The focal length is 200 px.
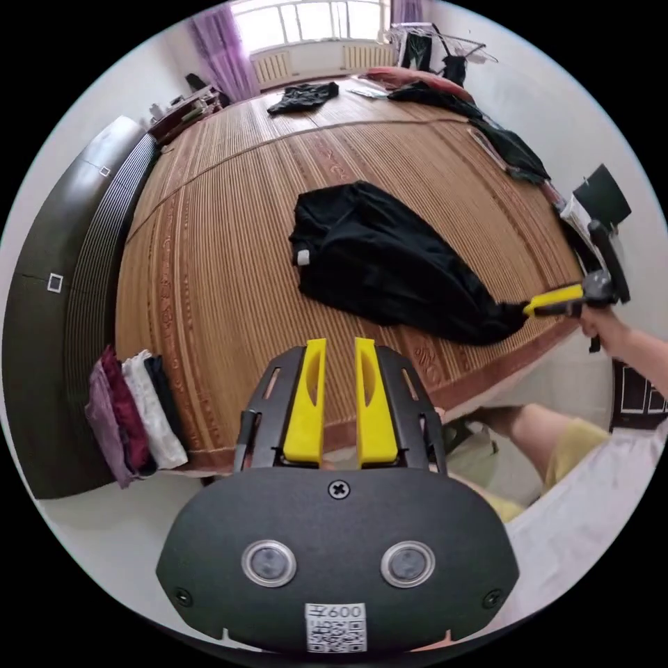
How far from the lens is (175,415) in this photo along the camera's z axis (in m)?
0.246

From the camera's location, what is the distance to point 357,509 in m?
0.041

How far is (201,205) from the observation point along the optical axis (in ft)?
0.983

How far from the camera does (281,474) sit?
0.049 m

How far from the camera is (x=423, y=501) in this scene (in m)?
0.041

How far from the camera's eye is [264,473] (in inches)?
1.92

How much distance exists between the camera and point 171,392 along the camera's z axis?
25.1cm

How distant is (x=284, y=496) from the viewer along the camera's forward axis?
0.043 meters

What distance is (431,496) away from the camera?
0.137ft
